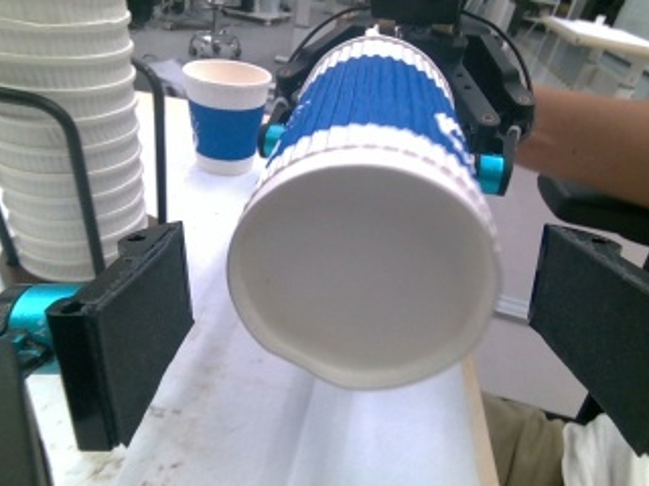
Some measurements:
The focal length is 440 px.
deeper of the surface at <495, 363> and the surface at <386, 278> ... the surface at <495, 363>
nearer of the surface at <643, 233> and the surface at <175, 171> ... the surface at <643, 233>
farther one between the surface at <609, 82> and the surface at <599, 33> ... the surface at <609, 82>
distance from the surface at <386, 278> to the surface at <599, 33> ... 354.3cm
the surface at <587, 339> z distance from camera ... 8.5cm
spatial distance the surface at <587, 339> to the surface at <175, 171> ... 39.9cm
